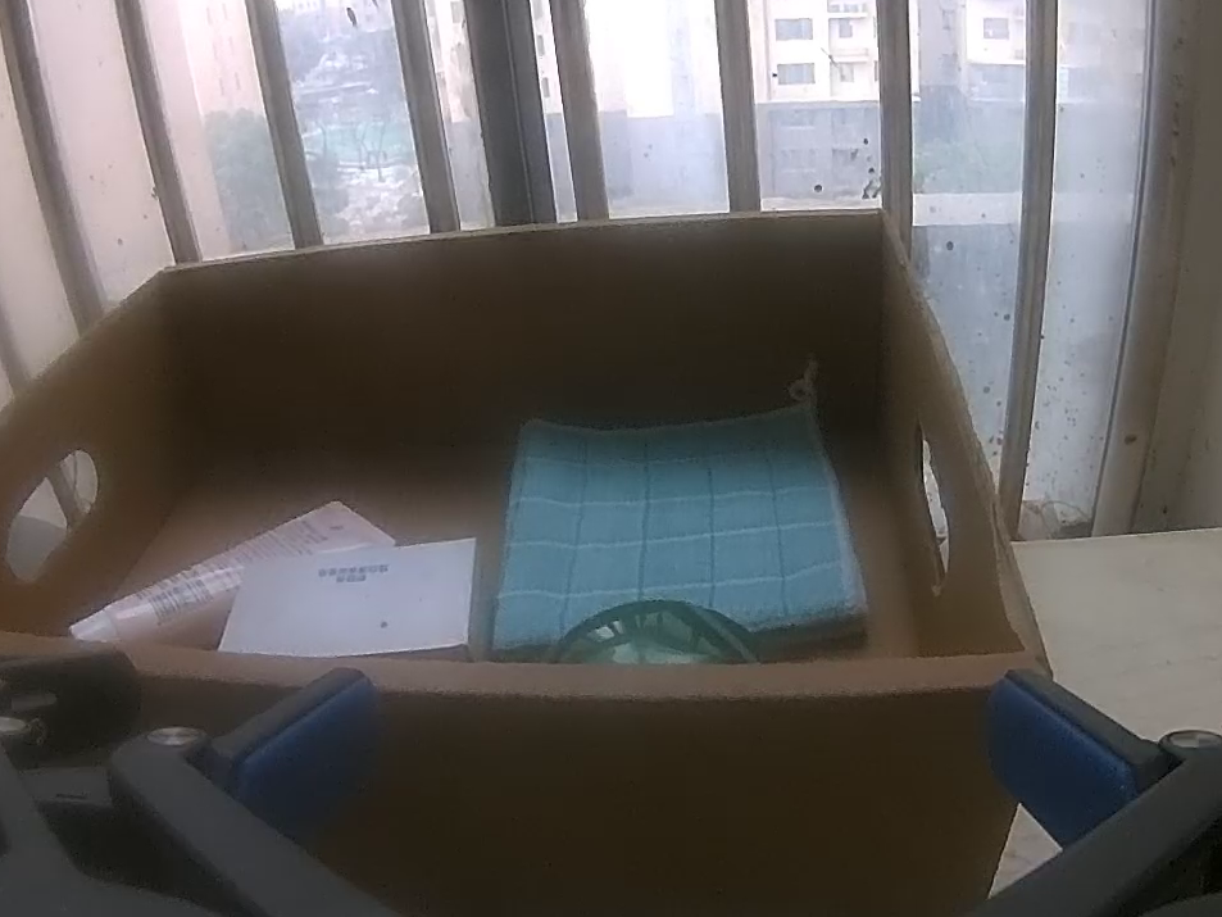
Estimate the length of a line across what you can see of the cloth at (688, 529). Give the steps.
Physical size ≈ 14.6 cm
Edge pixels: (505, 542), (844, 519)
Apparent size = √((844 − 505)² + (542 − 519)²) = 340 px
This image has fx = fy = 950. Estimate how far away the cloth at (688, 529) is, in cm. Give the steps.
Distance from the camera = focal length × physical size / apparent size = 950 × 14.6 / 340 = 40.8 cm
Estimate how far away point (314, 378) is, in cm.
50.1
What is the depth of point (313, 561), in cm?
37.9
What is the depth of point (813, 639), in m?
0.34
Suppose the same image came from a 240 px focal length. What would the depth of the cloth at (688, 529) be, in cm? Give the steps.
Distance from the camera = focal length × physical size / apparent size = 240 × 14.6 / 340 = 10.3 cm
